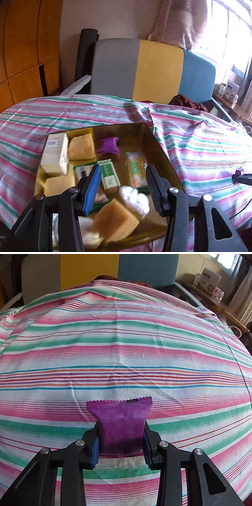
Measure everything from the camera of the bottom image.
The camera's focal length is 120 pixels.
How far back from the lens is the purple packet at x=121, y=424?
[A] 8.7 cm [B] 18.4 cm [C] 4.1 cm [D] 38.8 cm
A
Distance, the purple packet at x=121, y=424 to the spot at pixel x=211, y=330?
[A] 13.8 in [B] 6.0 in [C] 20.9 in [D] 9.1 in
A
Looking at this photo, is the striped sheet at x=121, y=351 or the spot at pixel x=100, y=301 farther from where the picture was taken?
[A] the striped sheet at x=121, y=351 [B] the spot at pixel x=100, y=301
B
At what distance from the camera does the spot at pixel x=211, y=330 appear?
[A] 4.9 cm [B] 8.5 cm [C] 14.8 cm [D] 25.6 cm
D
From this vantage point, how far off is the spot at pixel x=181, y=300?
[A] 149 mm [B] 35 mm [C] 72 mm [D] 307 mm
D
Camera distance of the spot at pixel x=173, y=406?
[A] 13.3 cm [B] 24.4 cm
A
